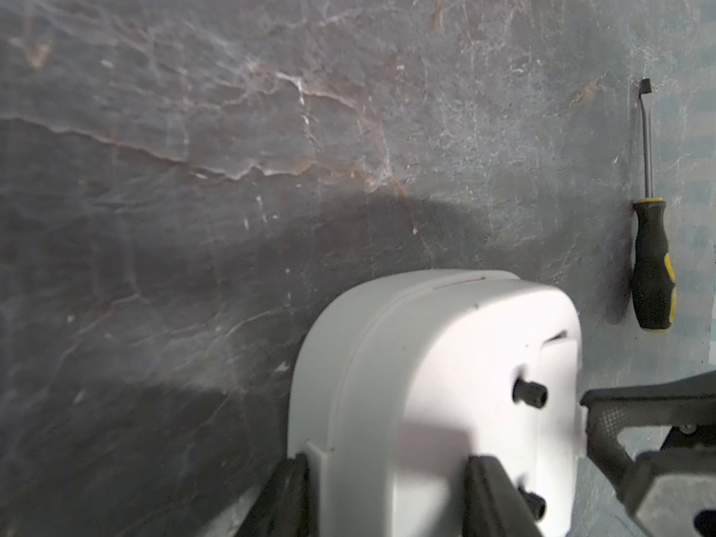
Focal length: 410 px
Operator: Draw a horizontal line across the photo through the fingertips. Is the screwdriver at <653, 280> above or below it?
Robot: Above.
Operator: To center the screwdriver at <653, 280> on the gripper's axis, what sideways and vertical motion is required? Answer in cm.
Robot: Right: 17.7 centimeters; down: 4.8 centimeters.
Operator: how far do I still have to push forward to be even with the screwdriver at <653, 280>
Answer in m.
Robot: 0.169 meters.
